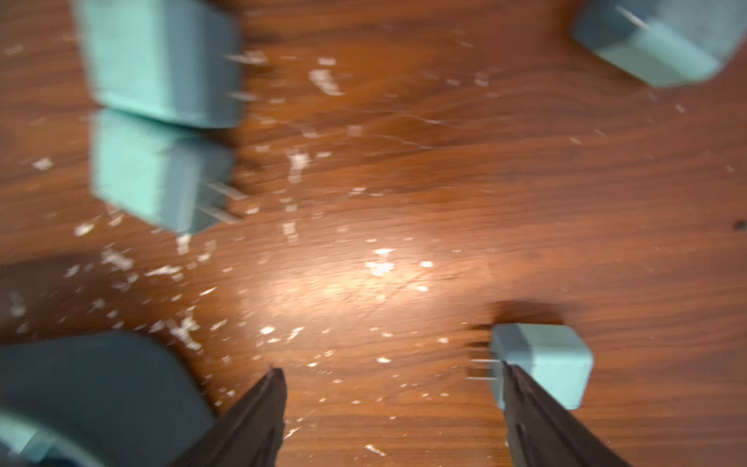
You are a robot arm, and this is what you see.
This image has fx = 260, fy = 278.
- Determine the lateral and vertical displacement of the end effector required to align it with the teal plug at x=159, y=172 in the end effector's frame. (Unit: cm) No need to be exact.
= left by 10, up by 6
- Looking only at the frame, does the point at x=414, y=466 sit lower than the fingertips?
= yes
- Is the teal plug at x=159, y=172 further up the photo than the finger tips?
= yes
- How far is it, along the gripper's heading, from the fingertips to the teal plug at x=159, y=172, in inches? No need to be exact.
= 2
